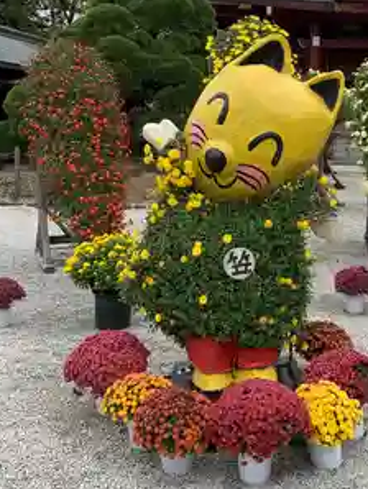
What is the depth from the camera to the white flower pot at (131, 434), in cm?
356.2
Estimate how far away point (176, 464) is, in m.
3.346
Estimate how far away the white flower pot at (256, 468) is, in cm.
326.8
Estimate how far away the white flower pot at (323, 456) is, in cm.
344.1
